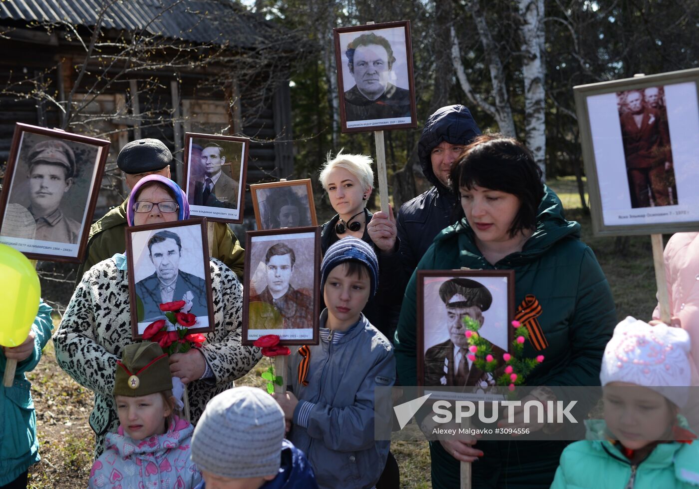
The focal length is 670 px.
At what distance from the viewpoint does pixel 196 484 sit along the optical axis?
2516 mm

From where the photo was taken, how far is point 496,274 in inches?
85.3

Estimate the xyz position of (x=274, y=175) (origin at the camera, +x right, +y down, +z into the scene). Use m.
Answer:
(-1.43, -1.33, 12.74)

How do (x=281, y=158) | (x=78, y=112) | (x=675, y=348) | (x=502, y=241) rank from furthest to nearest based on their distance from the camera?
(x=281, y=158), (x=78, y=112), (x=502, y=241), (x=675, y=348)

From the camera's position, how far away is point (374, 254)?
2814 mm

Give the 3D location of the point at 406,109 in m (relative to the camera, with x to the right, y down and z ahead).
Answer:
(0.27, -0.65, 3.21)

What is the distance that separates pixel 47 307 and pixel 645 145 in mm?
2495

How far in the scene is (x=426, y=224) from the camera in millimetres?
3289

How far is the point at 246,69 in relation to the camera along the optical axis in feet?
37.1

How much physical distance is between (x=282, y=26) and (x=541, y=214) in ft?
37.3

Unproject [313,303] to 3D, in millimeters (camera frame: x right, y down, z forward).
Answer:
(-137, 228, 2557)

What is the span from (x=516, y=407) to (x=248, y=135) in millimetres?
11232

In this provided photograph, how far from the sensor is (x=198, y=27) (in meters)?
11.3

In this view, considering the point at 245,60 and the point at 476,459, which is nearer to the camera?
the point at 476,459

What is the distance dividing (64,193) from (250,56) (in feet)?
31.2

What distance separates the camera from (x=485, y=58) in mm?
13297

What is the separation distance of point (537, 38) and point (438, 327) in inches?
348

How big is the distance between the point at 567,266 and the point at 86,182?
2011 millimetres

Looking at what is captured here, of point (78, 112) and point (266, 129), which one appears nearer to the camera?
point (78, 112)

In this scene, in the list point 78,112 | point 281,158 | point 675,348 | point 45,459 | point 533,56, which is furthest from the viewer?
point 281,158

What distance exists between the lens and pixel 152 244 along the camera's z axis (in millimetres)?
2693

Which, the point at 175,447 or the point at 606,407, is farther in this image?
the point at 175,447

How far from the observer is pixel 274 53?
11.5m
